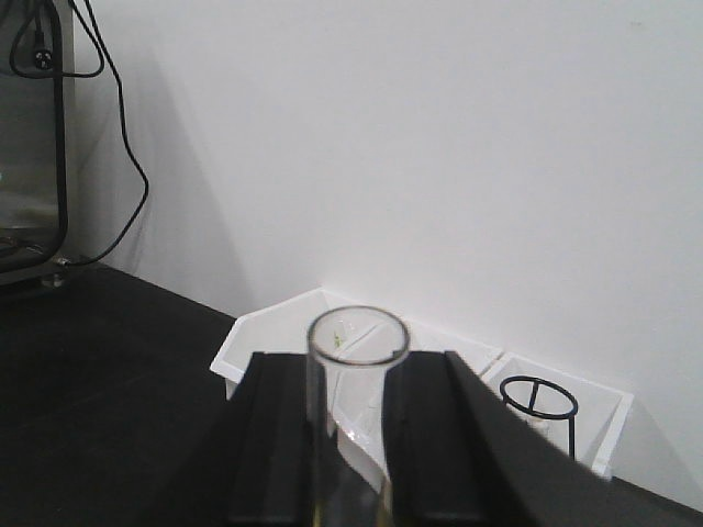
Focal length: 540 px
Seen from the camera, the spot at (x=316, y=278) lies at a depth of ninety-one centimetres.
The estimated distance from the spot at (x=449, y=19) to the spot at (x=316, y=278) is forty-four centimetres.
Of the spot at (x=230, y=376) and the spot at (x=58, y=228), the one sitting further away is the spot at (x=58, y=228).
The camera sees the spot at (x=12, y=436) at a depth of sixty-four centimetres.
